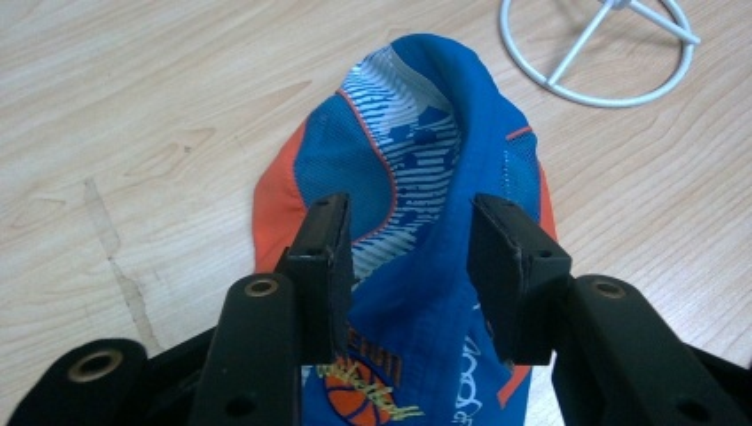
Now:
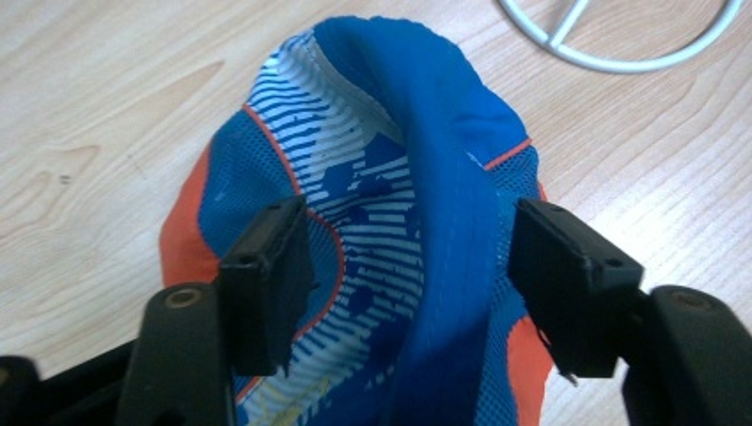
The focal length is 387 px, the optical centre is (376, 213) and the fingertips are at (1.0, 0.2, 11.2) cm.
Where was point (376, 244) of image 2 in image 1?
[422, 181]
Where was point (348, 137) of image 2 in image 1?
[406, 111]
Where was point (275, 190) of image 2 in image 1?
[354, 140]
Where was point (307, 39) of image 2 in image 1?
[386, 49]
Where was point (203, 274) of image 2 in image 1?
[288, 208]
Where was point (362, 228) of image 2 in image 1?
[412, 170]
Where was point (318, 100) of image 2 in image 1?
[387, 91]
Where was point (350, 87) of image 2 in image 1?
[414, 75]
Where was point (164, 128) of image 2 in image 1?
[263, 120]
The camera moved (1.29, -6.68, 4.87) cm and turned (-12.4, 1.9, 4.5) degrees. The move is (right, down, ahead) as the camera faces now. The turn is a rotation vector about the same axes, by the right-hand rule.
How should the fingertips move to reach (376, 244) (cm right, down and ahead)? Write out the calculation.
In image 1: (422, 181)
Lens distortion: small
With the camera's turn undone = (422, 181) rotated by (12.4, -1.9, -4.5) degrees = (405, 91)
Disparity in y = 91 - 244 = -153 px
Pixels from centre = 91 - 213 = -122 px
Depth = (focal length * move down - pixels from centre * move ahead) / disparity = (387 * (-6.68) - (-122) * 4.87) / (-153) = (-2585.16 - (-594.14)) / (-153) = -1991.02 / (-153) = 13.0 cm
Right of the camera = (x - centre x) * depth / focal length = (376 - 376) * 13.0 / 387 = 0.0 cm
Down from the camera = (y - centre y) * depth / focal length = (244 - 213) * 13.0 / 387 = 1.0 cm
From the fingertips = (right, down, depth) - fingertips = (0.0, 1.0, 13.0) - (1.0, 0.2, 11.2) = (-1.0, 0.8, 1.8) cm
If I closed now, would that point be between the fingertips? no
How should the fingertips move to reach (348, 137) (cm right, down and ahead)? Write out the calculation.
In image 1: (406, 111)
Lens distortion: small
With the camera's turn undone = (406, 111) rotated by (12.4, -1.9, -4.5) degrees = (383, 13)
Disparity in y = 13 - 137 = -124 px
Pixels from centre = 13 - 213 = -200 px
Depth = (focal length * move down - pixels from centre * move ahead) / disparity = (387 * (-6.68) - (-200) * 4.87) / (-124) = (-2585.16 - (-974)) / (-124) = -1611.16 / (-124) = 13.0 cm
Right of the camera = (x - centre x) * depth / focal length = (348 - 376) * 13.0 / 387 = -0.9 cm
Down from the camera = (y - centre y) * depth / focal length = (137 - 213) * 13.0 / 387 = -2.6 cm
From the fingertips = (right, down, depth) - fingertips = (-0.9, -2.6, 13.0) - (1.0, 0.2, 11.2) = (-1.9, -2.8, 1.8) cm
If I closed now, would that point be between the fingertips? no
